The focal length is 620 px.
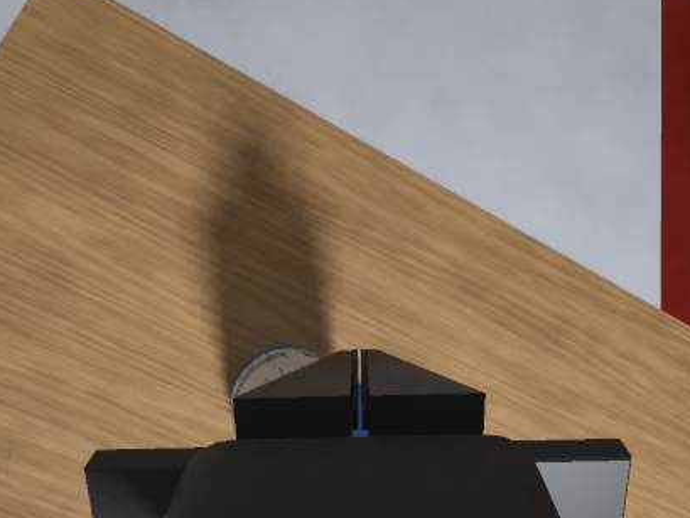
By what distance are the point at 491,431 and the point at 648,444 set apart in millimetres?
125

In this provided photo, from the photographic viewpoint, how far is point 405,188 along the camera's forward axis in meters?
0.41

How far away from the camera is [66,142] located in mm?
366

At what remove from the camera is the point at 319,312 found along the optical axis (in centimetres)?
39.4

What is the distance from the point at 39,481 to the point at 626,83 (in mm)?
467

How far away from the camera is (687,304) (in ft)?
4.72

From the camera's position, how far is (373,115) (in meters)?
0.41

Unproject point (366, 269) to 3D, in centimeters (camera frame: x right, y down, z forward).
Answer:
(1.4, 0.7, 40.2)

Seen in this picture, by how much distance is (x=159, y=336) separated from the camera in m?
0.37

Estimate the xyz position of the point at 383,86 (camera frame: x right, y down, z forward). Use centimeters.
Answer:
(2.6, -11.4, 41.0)

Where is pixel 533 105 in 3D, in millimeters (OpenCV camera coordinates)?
(134, -109, 435)

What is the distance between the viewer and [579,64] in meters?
0.44

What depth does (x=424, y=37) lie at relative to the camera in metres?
0.42

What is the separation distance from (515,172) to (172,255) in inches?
9.26

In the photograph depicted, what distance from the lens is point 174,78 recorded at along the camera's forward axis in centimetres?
38.0
